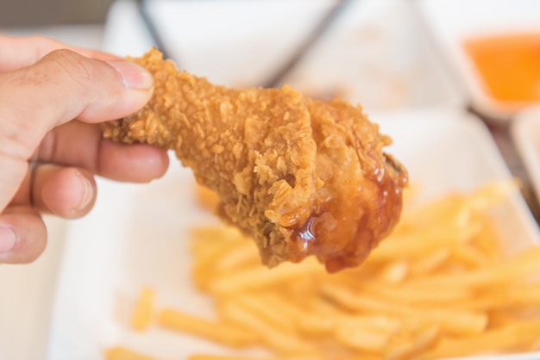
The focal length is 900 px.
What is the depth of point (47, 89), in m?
0.268
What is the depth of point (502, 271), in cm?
36.6
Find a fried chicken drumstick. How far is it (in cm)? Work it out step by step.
Position in the image: (277, 163)
Endpoints: (135, 59), (393, 222)
Apparent size = sqrt((393 - 135)**2 + (222 - 59)**2) = 305 px
Real size ~ 10.3 cm
Depth = focal length * real size / apparent size = 900 * 10.3 / 305 = 30.4 cm
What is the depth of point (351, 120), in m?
0.303
